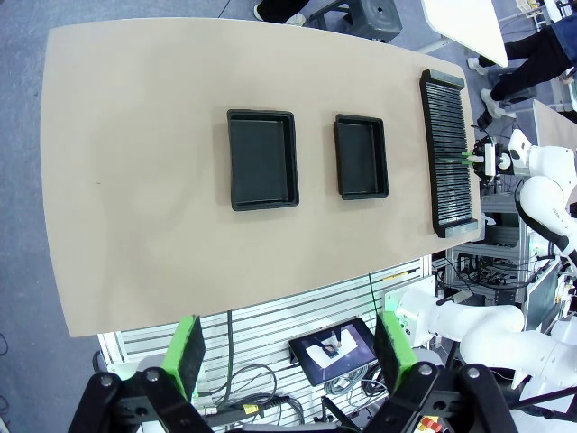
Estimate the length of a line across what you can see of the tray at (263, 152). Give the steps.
True size ≈ 12.8 cm
Opposite edges: (231, 160), (295, 157)
Size in pixels = √((295 - 231)² + (160 - 157)²) = 64 px
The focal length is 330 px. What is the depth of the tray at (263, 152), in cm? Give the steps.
Depth = focal length × true size / size in pixels = 330 × 12.8 / 64 = 66.0 cm
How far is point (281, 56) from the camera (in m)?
0.641
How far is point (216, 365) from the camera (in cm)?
75.9
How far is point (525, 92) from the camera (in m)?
2.155
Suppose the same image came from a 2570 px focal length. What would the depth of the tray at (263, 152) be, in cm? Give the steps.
Depth = focal length × true size / size in pixels = 2570 × 12.8 / 64 = 514.0 cm
